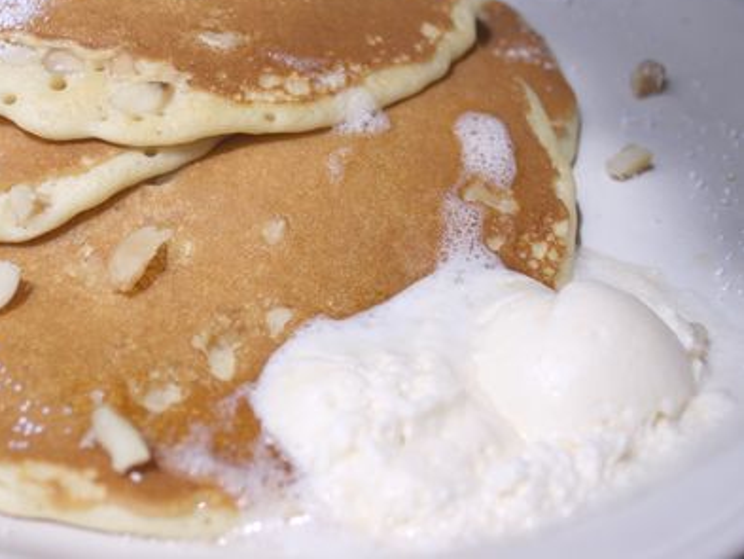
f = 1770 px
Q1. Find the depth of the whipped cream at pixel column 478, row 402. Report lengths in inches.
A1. 11.4

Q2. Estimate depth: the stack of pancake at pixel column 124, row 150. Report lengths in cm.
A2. 32.0

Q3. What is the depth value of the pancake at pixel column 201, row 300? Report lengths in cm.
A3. 30.9

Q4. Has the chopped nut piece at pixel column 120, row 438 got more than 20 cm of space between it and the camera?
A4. yes

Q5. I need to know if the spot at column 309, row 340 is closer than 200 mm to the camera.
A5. no

